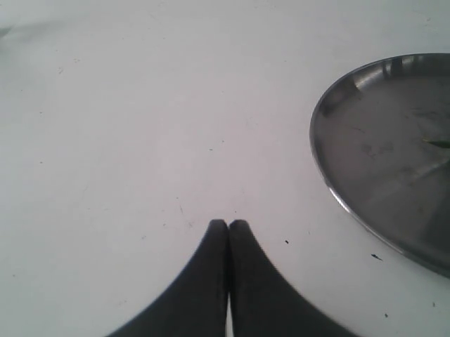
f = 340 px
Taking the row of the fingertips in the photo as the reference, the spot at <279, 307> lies below it.
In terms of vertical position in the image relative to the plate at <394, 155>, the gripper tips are further down.
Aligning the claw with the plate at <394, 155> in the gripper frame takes 139 mm to the right and 31 mm down.
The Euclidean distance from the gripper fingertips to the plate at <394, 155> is 220 mm.
